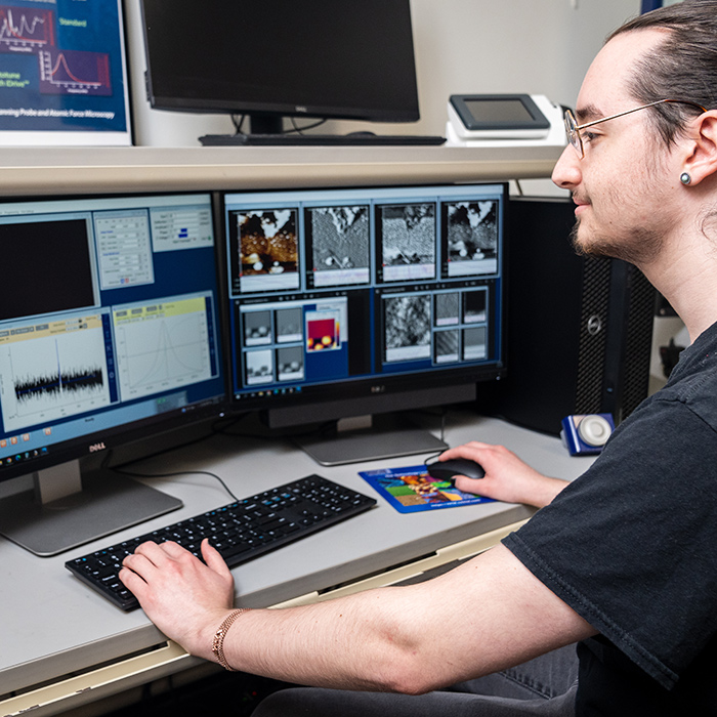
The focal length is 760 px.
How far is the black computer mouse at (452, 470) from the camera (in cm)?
134.1
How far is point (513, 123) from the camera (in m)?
1.555
